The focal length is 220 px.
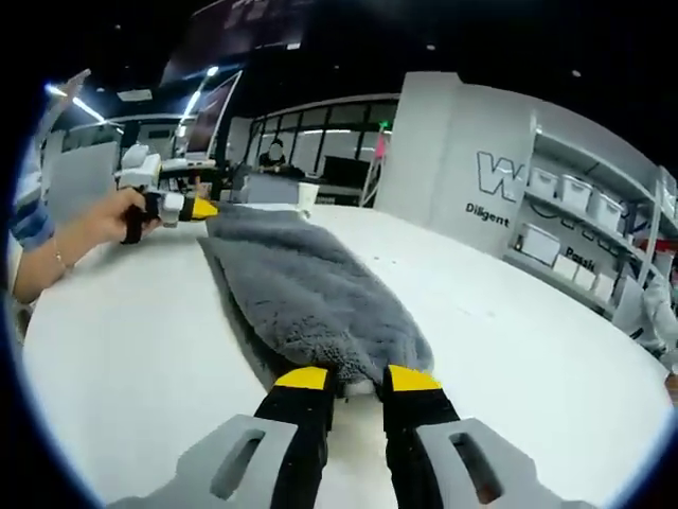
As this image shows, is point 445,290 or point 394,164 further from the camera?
point 394,164

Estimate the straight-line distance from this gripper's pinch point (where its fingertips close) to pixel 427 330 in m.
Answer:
0.140

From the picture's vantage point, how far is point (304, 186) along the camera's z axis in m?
0.708

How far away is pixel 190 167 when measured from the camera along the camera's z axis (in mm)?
380

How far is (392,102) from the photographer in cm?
291.2

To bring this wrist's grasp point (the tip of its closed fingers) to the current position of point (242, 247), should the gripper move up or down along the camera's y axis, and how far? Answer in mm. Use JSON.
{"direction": "up", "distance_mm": 76}

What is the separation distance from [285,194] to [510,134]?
255.5 cm

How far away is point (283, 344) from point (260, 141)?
249.32 inches

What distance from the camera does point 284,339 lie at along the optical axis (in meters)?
0.135

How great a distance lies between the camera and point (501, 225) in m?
2.032

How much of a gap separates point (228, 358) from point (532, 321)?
1.540ft

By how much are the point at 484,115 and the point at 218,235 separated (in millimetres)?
2856

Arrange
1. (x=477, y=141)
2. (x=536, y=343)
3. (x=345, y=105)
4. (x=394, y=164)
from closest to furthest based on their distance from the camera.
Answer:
(x=536, y=343)
(x=477, y=141)
(x=394, y=164)
(x=345, y=105)

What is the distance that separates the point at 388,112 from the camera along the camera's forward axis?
3.000 m

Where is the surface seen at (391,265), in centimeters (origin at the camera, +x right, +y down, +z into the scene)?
(7.5, 0.3, 41.7)

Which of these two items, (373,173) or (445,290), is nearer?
(445,290)

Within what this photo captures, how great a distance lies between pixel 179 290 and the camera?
19.5 centimetres

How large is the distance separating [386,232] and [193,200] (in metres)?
0.524

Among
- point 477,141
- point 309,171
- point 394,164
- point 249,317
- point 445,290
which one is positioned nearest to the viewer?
point 249,317

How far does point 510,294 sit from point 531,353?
23.6 cm

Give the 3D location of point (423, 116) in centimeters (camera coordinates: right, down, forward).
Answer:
(85.8, -176.5, 216.0)

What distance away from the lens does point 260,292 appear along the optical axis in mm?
178

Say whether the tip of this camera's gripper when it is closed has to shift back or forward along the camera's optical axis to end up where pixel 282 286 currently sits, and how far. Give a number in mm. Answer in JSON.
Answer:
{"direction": "forward", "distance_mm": 51}

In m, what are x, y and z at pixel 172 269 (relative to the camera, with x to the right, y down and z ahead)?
(-0.234, 0.008, 0.224)

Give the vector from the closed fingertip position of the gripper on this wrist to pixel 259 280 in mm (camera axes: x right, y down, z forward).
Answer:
(-96, -40, 65)

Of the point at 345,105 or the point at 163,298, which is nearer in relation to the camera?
the point at 163,298

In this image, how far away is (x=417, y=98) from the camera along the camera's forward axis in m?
2.126
